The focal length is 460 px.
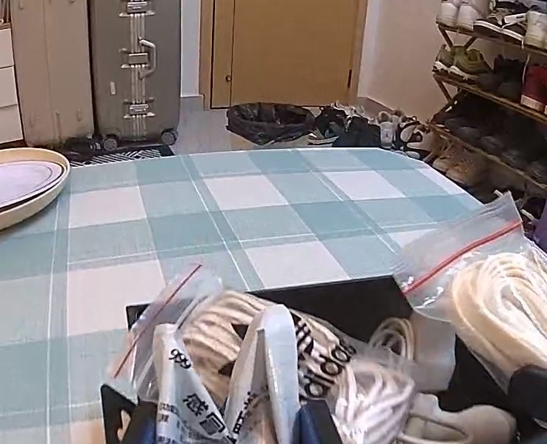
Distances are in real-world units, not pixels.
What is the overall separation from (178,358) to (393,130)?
2.049m

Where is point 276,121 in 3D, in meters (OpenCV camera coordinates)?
(0.011, -0.310, 1.386)

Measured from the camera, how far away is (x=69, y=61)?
155.7cm

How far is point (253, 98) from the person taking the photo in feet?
8.078

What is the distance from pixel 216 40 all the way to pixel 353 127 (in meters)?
0.853

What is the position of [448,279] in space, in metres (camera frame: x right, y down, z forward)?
(0.067, 0.020, 0.164)

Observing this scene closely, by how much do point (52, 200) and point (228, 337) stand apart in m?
0.345

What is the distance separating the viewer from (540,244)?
4.276 ft

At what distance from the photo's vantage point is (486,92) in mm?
1497

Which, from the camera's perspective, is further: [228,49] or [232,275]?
[228,49]

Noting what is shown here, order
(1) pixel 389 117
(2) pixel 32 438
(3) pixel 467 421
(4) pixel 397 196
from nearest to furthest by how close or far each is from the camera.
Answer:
1. (3) pixel 467 421
2. (2) pixel 32 438
3. (4) pixel 397 196
4. (1) pixel 389 117

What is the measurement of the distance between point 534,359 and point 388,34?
8.348ft

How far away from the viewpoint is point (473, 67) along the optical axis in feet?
5.112

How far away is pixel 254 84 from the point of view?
7.948 feet

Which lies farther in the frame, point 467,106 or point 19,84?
point 467,106

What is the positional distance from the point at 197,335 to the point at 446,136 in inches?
70.93

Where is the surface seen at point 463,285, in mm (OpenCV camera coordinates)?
(71, 21, 159)

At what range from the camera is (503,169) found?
1.614 m

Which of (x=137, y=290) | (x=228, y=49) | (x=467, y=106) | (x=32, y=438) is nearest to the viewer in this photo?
(x=32, y=438)

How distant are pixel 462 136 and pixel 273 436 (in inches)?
68.44

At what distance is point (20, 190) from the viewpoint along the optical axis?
0.439 m

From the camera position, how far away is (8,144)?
1612 mm
